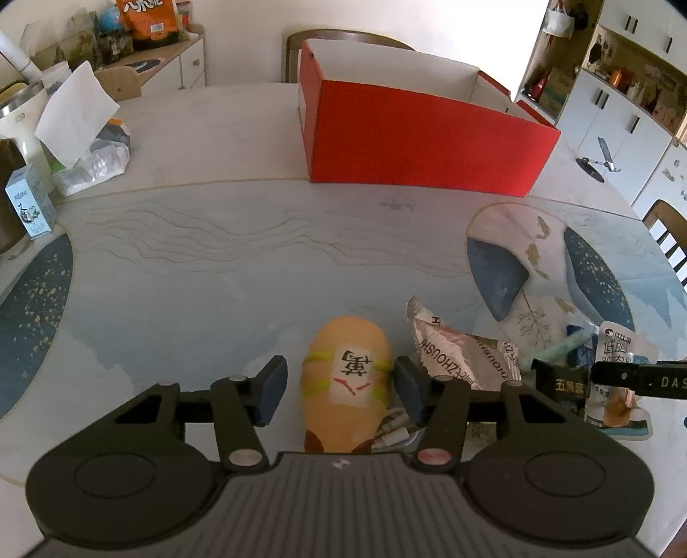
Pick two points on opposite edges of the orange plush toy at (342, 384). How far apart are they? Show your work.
Actual span ≈ 4.2 cm
Opposite edges: (300, 383), (390, 386)
Apparent span = √((390 − 300)² + (386 − 383)²) = 90 px
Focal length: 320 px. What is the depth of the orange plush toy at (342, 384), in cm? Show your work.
Distance = focal length × actual span ÷ apparent span = 320 × 4.2 ÷ 90 = 14.9 cm
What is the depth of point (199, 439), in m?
0.15
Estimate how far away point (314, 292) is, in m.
0.23
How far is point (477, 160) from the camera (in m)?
0.30
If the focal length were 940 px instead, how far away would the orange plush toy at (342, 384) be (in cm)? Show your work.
Distance = focal length × actual span ÷ apparent span = 940 × 4.2 ÷ 90 = 43.9 cm
